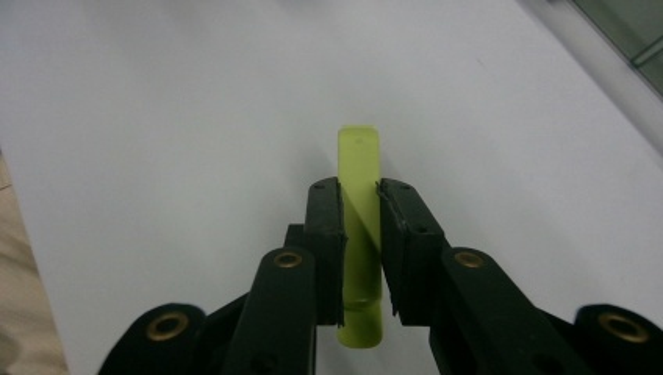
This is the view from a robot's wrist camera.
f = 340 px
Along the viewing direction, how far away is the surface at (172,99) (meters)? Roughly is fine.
0.15 meters.
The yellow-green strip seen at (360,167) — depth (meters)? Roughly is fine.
0.10 meters.
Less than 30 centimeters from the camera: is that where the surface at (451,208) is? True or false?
True.
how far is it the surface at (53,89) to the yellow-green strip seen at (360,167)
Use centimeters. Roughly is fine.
14 centimeters.
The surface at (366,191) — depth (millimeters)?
101 millimeters.
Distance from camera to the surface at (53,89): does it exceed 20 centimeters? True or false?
False.
